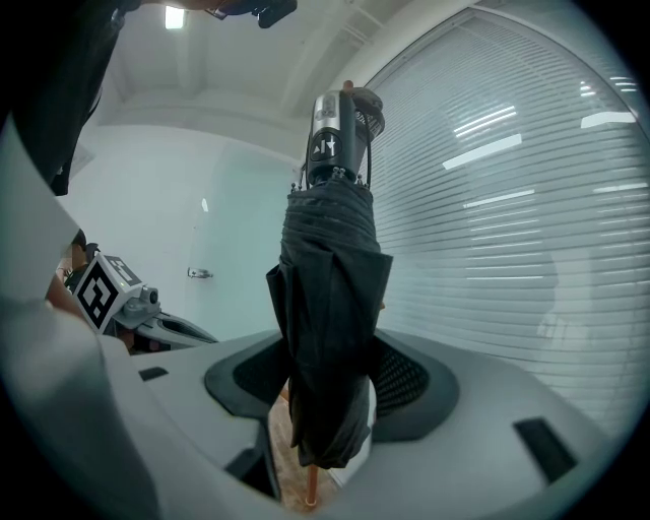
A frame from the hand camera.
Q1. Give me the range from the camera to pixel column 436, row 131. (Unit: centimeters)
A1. 33.2 centimeters

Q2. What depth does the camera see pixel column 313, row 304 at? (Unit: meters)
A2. 0.075 meters

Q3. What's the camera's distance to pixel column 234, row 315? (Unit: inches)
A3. 47.0 inches

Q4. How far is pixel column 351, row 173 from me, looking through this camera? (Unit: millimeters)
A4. 95 millimeters

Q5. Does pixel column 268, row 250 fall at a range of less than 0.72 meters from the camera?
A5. no

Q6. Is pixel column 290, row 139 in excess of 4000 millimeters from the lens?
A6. no

